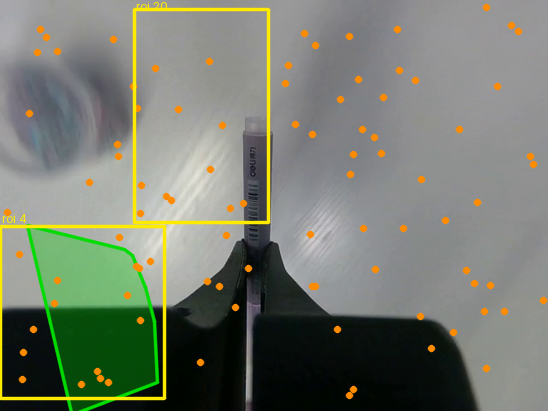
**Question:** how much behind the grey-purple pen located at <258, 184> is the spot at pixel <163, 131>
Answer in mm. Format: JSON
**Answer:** {"value_mm": 99}

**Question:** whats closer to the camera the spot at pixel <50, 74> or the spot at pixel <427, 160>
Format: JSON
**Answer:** {"value": "spot at pixel <50, 74>"}

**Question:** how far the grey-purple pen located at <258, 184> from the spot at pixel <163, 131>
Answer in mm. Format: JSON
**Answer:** {"value_mm": 127}

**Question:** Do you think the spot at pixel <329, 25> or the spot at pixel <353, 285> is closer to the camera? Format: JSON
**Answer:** {"value": "spot at pixel <329, 25>"}

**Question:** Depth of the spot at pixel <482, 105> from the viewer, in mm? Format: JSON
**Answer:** {"value_mm": 220}

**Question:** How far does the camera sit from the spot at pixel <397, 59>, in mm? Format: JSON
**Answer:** {"value_mm": 212}

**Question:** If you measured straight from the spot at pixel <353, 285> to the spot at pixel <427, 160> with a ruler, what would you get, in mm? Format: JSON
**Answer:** {"value_mm": 105}

